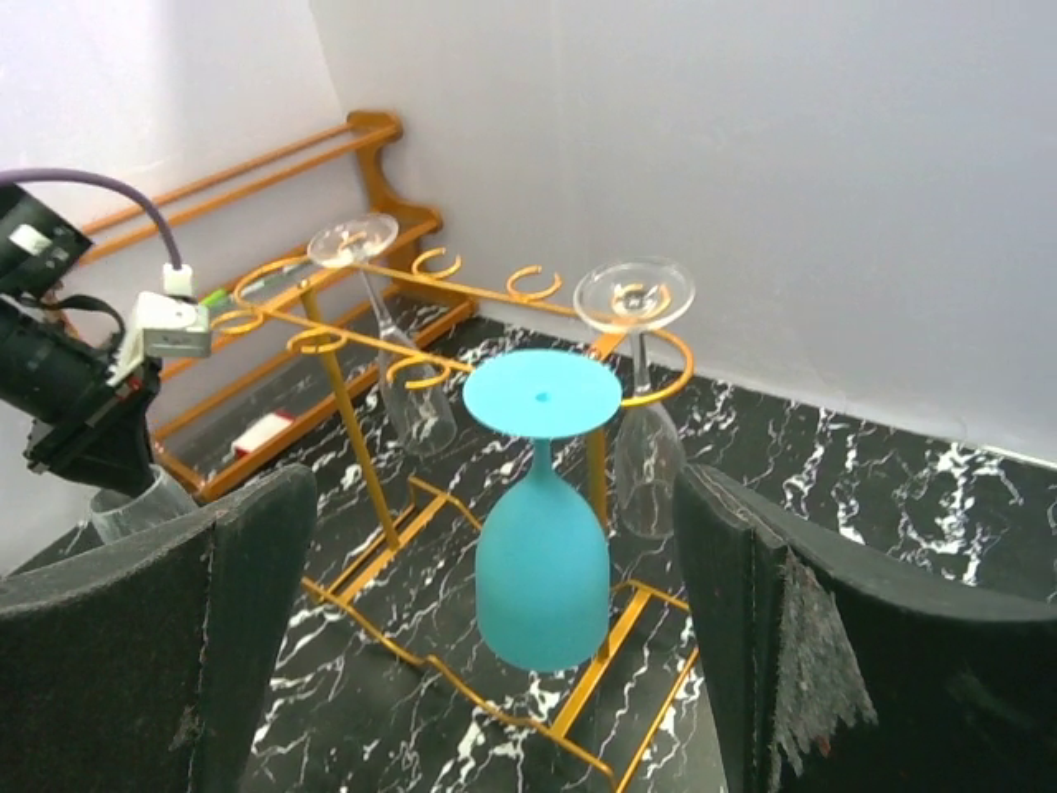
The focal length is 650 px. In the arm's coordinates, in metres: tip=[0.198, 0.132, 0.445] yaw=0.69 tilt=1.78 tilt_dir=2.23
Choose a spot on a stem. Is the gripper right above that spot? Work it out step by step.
Stem: at (639, 362)
Where the gripper would land: below the picture
Gap right in the picture ≈ 0.063 m
Gap up in the picture ≈ 0.211 m
Picture right, in the arm's axes = (cos(yaw), sin(yaw)) = (cos(0.69), sin(0.69)) = (0.771, 0.637)
Picture up, in the arm's axes = (-sin(yaw), cos(yaw)) = (-0.637, 0.771)
Move = gap right × picture right + gap up × picture up = 0.063 × (0.771, 0.637) + 0.211 × (-0.637, 0.771) = (-0.086, 0.203) m
Target = tip + move = (0.198, 0.132) + (-0.086, 0.203) = (0.112, 0.335) m
Length of the move = √((-0.086)² + 0.203²) = 0.220 m
Lined up (within 0.02 m)? 0.220 ≥ 0.02, so no
